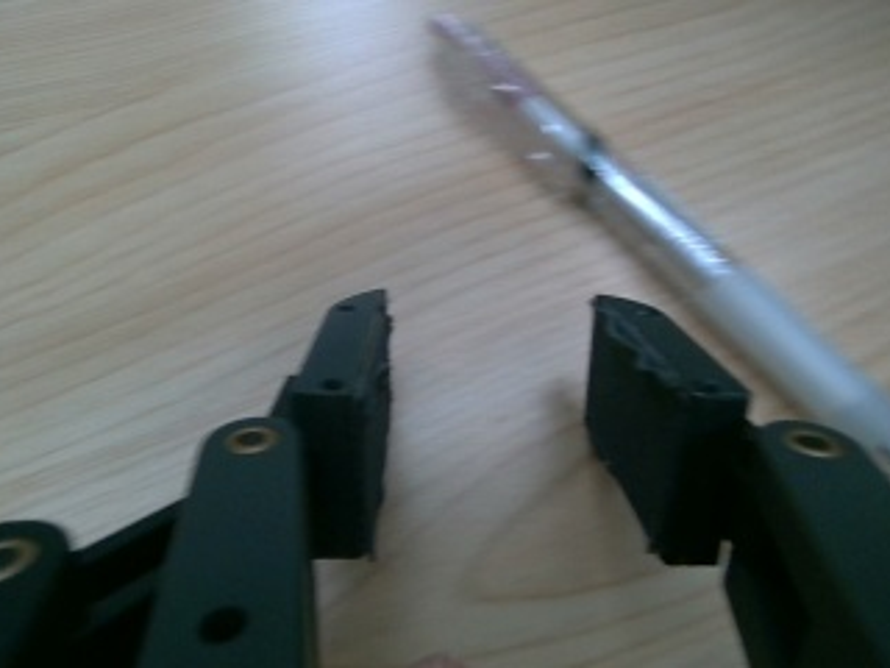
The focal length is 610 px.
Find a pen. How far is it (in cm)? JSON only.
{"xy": [563, 151], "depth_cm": 13.1}
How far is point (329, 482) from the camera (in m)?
0.074
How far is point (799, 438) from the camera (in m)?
0.068
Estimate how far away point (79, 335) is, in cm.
11.7
